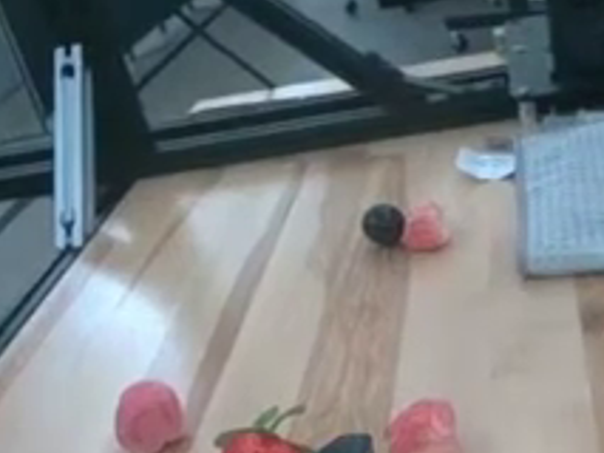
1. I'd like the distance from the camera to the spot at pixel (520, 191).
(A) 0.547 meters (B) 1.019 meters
(A) 0.547 meters
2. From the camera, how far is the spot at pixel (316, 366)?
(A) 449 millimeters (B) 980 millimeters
(A) 449 millimeters
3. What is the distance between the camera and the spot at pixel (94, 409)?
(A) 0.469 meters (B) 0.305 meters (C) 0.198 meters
(A) 0.469 meters
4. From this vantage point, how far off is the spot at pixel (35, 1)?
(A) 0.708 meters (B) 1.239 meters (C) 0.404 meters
(A) 0.708 meters
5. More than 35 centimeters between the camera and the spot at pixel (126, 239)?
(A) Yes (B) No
(A) Yes
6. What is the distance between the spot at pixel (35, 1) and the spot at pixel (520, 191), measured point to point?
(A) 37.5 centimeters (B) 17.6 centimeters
(A) 37.5 centimeters
